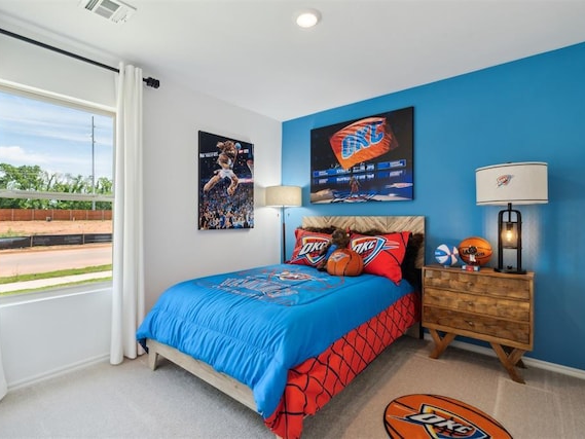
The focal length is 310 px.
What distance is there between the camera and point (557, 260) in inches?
100

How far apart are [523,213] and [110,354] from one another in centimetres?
371

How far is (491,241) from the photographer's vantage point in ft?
9.24

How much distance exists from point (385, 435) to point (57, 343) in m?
2.41

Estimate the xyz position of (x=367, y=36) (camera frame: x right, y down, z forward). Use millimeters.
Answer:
(560, -1374, 2324)

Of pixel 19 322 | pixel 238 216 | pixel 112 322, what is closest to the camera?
pixel 19 322

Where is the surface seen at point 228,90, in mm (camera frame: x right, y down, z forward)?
(-694, -1392, 3303)

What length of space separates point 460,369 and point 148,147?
333cm

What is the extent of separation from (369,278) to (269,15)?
2135mm

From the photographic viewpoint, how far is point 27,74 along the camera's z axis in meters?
2.16

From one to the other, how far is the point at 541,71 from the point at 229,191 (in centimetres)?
313

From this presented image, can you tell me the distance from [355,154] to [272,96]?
116 cm

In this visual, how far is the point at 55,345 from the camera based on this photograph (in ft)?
7.51

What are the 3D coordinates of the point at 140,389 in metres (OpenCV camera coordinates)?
(-1.07, 1.19, 2.13)

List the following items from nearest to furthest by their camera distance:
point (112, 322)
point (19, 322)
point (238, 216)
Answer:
point (19, 322) < point (112, 322) < point (238, 216)

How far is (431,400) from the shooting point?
208cm

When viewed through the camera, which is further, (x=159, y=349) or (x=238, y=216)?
(x=238, y=216)

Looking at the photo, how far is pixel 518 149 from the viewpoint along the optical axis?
2720mm

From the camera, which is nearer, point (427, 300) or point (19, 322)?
point (19, 322)

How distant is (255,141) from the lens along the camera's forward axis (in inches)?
157

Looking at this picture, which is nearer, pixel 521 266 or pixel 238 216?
pixel 521 266

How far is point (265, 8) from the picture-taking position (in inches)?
78.8

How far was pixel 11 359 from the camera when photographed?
2091 millimetres
